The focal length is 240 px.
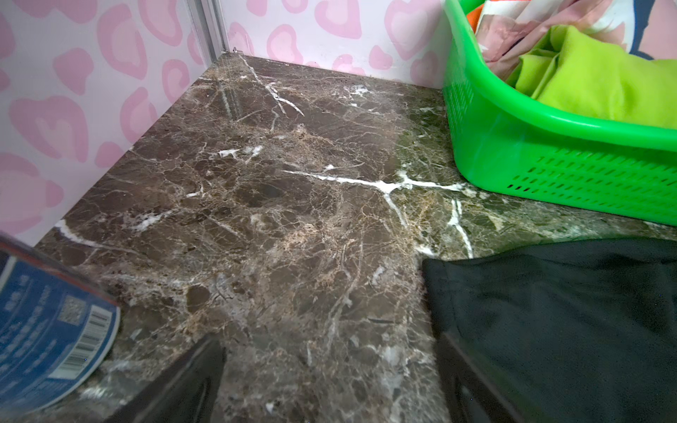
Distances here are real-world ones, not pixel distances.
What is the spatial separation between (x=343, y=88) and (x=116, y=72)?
0.272 m

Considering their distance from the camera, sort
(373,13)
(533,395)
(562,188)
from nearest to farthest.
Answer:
1. (533,395)
2. (562,188)
3. (373,13)

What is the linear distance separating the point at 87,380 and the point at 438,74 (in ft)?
1.581

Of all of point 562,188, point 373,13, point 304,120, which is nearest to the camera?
point 562,188

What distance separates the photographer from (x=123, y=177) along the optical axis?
0.227m

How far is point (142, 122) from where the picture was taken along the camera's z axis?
0.974 feet

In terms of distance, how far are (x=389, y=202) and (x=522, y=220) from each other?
0.411 feet

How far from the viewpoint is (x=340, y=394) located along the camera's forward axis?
14.2 centimetres

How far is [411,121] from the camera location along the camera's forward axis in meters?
0.304

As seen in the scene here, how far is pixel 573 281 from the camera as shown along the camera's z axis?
18.8 centimetres

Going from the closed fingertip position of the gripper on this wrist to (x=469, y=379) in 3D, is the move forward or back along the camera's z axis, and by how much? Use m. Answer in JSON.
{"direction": "back", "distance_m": 0.027}

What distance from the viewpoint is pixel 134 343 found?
0.495ft

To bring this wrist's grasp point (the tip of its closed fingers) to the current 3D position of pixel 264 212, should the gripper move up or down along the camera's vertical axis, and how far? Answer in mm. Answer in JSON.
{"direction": "up", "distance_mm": 48}

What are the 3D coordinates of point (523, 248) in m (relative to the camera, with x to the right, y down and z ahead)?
(0.163, 0.031, 0.204)

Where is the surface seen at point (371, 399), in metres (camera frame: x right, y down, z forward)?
(0.023, 0.106, 0.141)

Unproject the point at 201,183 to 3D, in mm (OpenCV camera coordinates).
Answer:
(-126, -24, 227)

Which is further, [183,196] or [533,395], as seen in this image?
[183,196]

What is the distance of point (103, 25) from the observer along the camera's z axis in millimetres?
249

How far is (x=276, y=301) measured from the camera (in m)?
0.170

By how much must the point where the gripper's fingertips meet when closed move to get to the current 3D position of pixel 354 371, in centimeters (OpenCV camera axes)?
(1.3, 4.4, 5.3)

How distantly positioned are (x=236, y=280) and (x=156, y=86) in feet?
0.965

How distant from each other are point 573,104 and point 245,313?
0.256 metres

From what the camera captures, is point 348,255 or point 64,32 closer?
point 348,255

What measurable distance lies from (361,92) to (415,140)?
11.2 cm

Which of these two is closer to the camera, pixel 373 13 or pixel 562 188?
pixel 562 188

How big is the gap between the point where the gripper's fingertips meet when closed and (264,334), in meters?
0.082

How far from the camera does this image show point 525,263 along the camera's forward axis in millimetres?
195
